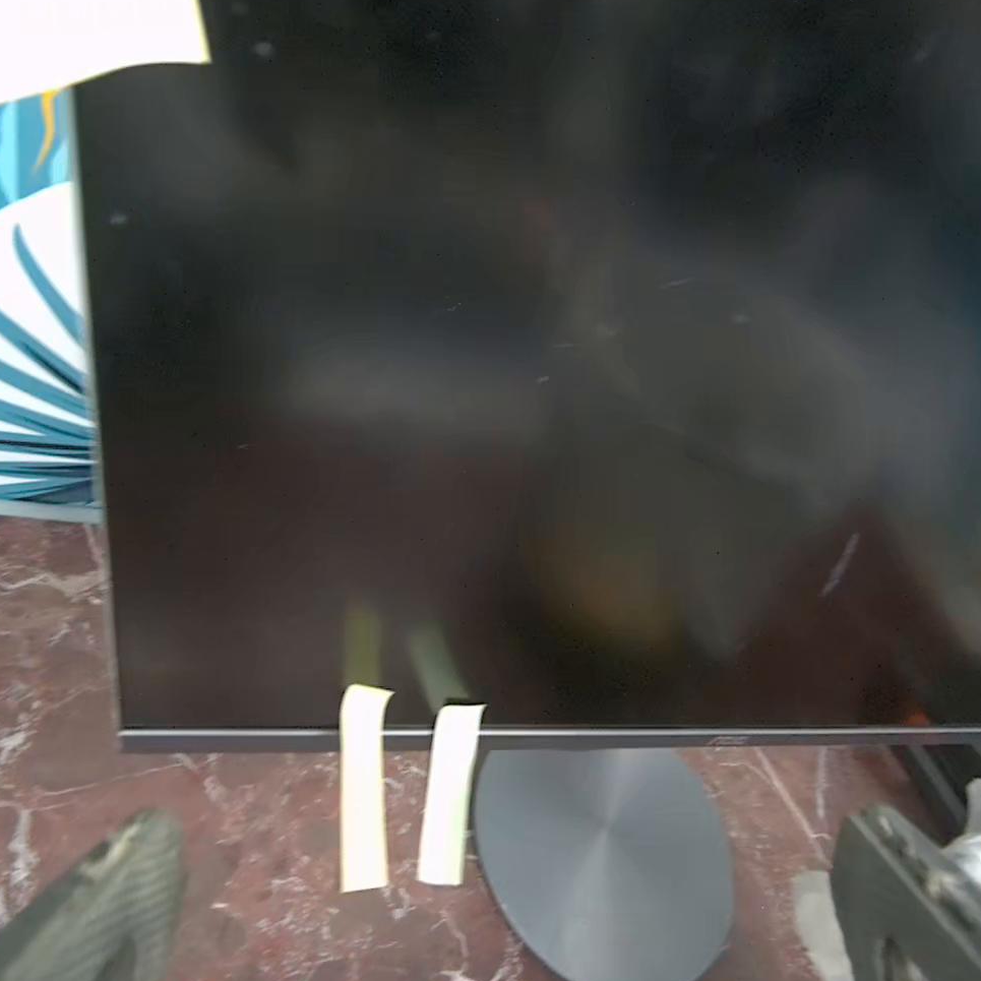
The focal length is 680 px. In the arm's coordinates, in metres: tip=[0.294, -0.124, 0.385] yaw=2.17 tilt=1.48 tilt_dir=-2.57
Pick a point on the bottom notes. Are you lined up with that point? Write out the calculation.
Bottom notes: pixel (363, 790)
Spot straight below the gripper: below the picture
Gap right in the picture ~ -0.002 m
Gap up in the picture ~ 0.115 m
Picture right, in the arm's axes = (cos(yaw), sin(yaw)) = (cos(2.17), sin(2.17)) = (-0.564, 0.826)
Picture up, in the arm's axes = (-sin(yaw), cos(yaw)) = (-0.826, -0.564)
Move = gap right * picture right + gap up * picture up = -0.002 * (-0.564, 0.826) + 0.115 * (-0.826, -0.564) = (-0.094, -0.067) m
Goal = tip + move = (0.294, -0.124) + (-0.094, -0.067) = (0.200, -0.191) m
Length of the move = sqrt((-0.094)**2 + (-0.067)**2) = 0.115 m
Lined up (within 0.02 m)? 0.115 >= 0.02, so no
